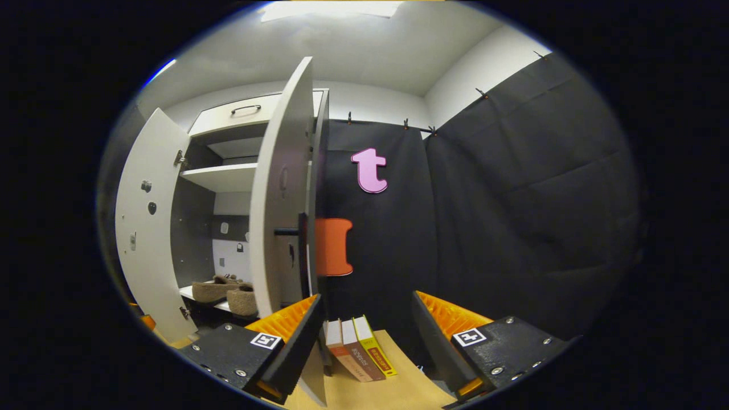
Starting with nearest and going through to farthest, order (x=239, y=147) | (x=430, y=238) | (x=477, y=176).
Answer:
(x=239, y=147), (x=477, y=176), (x=430, y=238)

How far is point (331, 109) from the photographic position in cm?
134.3

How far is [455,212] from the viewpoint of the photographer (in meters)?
0.818

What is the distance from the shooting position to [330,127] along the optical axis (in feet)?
3.097

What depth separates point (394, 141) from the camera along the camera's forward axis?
986 millimetres

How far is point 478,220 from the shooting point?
683mm

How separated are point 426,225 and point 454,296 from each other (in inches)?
17.80

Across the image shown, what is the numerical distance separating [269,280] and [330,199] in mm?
736

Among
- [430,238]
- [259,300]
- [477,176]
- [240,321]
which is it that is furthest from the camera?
[430,238]

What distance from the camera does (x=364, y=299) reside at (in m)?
0.808

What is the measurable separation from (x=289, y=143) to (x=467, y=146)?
84.9 centimetres

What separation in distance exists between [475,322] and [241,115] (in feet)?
2.193

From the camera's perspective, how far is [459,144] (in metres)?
0.804

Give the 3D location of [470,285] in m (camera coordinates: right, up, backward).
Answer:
(0.474, -0.388, -0.656)

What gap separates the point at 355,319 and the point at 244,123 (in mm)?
782

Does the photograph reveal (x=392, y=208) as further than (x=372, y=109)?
No

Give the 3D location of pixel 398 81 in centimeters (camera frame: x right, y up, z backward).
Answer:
(34.8, 155.2, -145.9)

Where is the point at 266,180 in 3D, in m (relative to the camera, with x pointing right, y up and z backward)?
(-0.093, 0.030, -0.151)

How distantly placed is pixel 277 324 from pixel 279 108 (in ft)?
0.790

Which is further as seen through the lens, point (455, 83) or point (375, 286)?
point (455, 83)

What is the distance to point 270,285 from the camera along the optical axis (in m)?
0.143

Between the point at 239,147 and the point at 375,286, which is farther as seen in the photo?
the point at 375,286

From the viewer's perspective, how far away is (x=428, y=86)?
1478 mm
